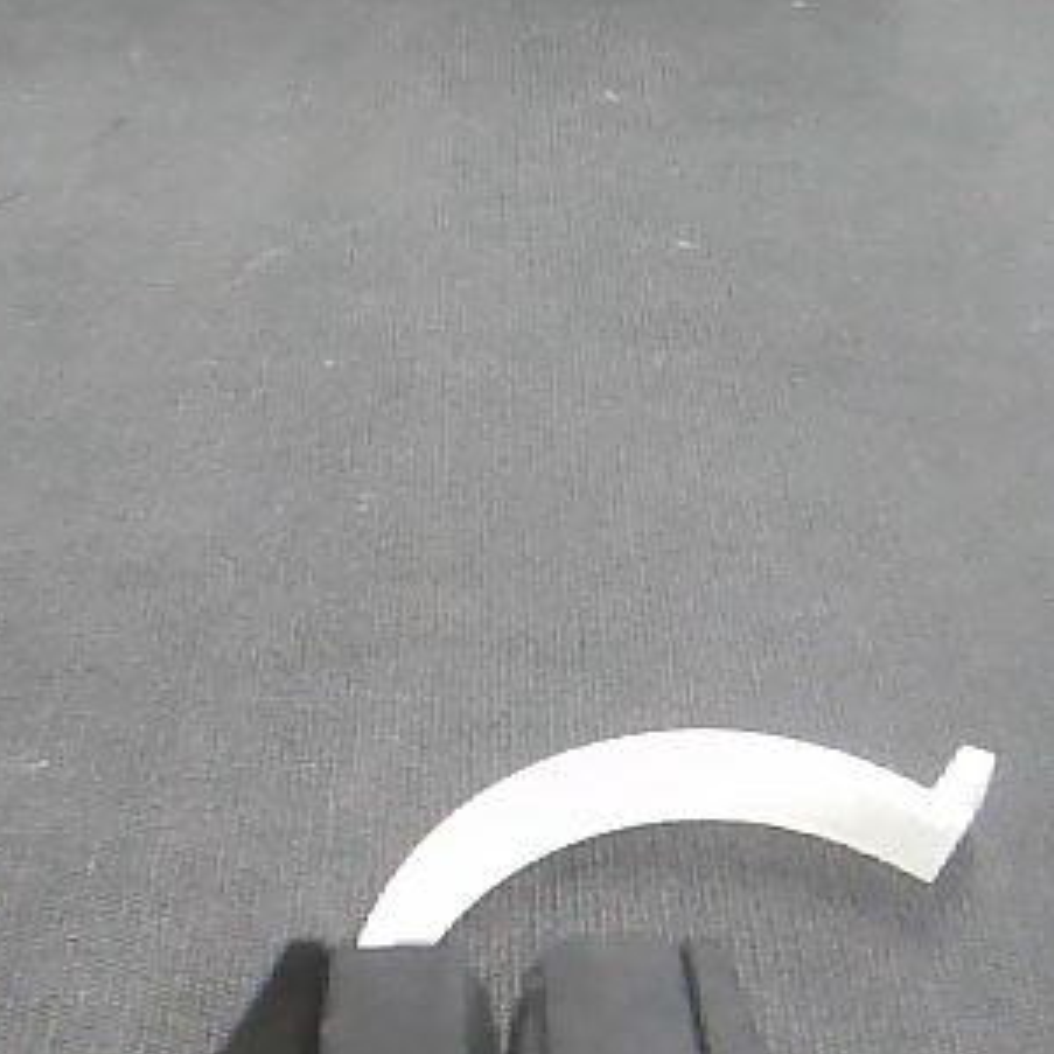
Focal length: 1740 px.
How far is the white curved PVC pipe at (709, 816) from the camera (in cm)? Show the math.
Physical span ≈ 13.0 cm
Opposite edges: (411, 854), (987, 781)
Apparent span = √((987 − 411)² + (854 − 781)²) = 581 px
Depth = focal length × physical span / apparent span = 1740 × 13.0 / 581 = 38.9 cm
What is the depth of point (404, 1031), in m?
0.09
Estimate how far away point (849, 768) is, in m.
0.39
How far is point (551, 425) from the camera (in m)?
0.53
